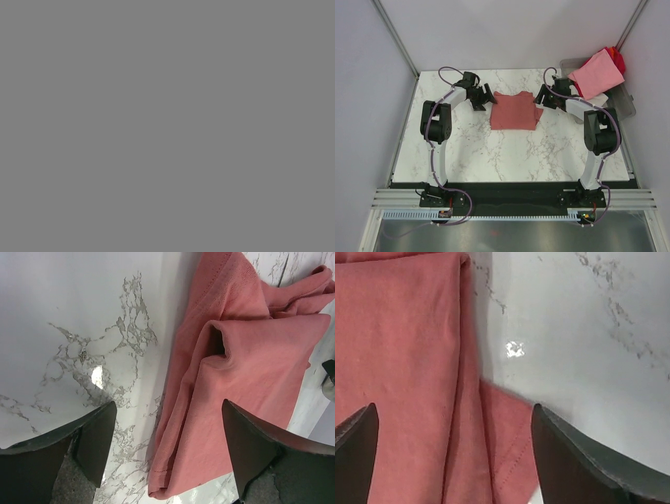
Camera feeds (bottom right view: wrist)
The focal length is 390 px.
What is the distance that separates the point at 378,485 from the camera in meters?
0.21

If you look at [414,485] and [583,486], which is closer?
[583,486]

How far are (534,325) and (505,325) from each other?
0.046 feet

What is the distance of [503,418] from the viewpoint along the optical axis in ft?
0.62

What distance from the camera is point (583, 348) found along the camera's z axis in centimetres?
17.0

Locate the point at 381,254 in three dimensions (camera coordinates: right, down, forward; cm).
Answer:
(-6.0, -6.1, 18.3)

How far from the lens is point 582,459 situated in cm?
9.7

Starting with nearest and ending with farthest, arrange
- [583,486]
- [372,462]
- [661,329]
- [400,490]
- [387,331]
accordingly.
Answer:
[583,486], [372,462], [661,329], [387,331], [400,490]

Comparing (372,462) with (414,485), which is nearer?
(372,462)

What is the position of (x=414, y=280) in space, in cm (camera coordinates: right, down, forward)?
(-4.0, -4.5, 17.1)

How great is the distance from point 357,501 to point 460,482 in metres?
0.08

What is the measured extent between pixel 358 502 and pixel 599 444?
0.07 m

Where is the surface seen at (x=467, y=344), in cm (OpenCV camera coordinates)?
(-1.7, -1.6, 18.1)

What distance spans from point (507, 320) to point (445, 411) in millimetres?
52

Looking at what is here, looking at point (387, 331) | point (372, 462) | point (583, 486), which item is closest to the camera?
point (583, 486)

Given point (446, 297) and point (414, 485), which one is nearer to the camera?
point (446, 297)

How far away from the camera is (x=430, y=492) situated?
7.68 inches

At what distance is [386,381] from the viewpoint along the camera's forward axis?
186 mm

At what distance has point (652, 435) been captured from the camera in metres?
0.17

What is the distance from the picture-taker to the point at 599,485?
0.273ft

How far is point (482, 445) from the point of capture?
0.614 ft

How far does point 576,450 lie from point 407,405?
0.11 m

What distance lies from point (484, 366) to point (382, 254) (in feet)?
0.25
